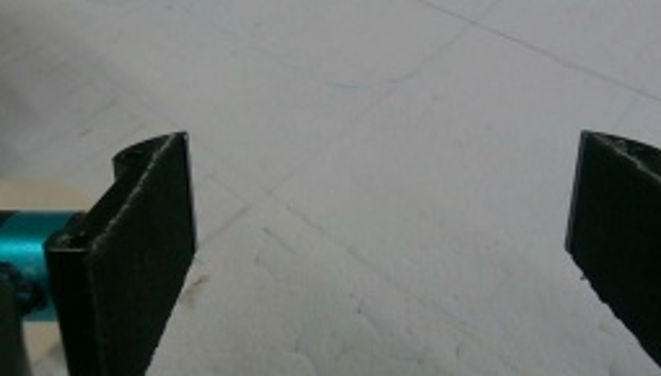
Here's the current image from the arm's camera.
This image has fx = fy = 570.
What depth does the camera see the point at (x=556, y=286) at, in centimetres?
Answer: Approximately 15.6 centimetres
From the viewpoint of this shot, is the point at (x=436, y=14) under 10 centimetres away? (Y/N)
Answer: N
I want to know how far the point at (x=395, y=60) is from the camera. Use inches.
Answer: Approximately 8.8 inches
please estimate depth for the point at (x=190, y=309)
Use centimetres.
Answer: Approximately 15.5 centimetres
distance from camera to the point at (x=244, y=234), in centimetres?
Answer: Approximately 17.1 centimetres
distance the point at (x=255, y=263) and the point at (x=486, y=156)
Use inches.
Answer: Approximately 3.3 inches
